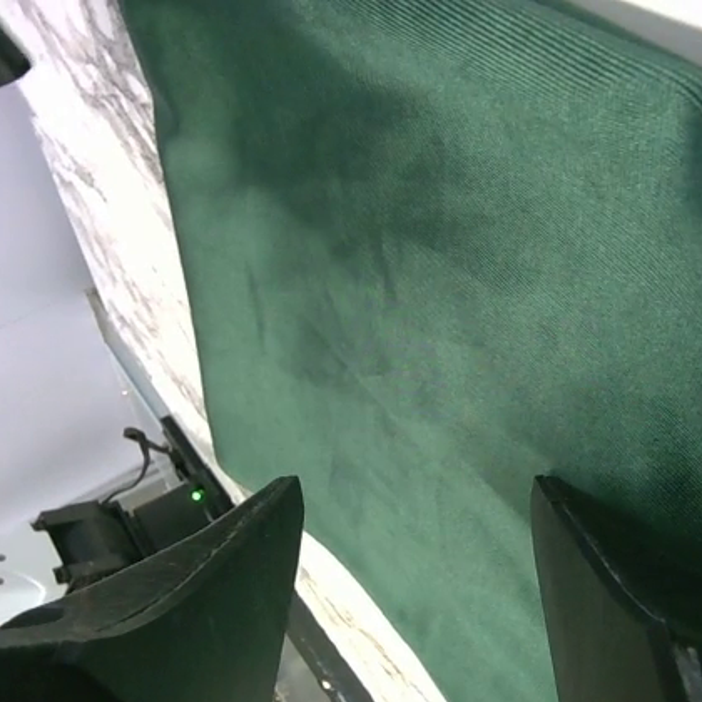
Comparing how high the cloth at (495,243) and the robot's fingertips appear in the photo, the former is higher.
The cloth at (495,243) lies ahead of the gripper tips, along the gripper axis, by 2.0 cm.
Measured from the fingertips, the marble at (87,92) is 31.4 cm away.
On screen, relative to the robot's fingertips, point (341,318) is higher.
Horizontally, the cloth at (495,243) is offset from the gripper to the right.
